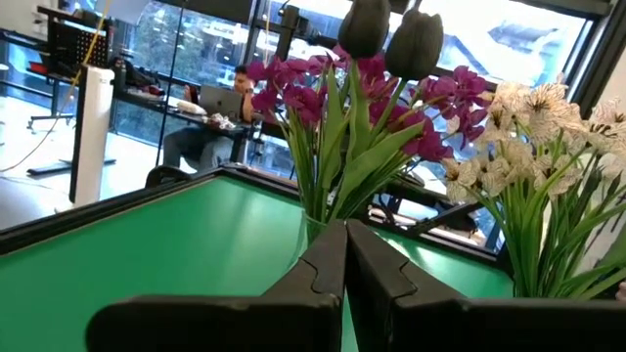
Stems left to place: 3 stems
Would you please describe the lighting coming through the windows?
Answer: Bright, overexposed daylight
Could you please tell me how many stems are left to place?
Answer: There are 3 stems left to place.
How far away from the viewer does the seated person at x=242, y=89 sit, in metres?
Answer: 2.6 m
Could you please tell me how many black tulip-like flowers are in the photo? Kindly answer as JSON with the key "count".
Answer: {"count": 2}
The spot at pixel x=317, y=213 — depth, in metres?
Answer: 0.3 m
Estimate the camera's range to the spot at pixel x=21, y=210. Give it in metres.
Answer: 2.1 m
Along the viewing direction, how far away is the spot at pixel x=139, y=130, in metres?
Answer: 3.7 m
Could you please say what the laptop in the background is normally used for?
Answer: A laptop is normally used for computer work such as writing, browsing or programming.
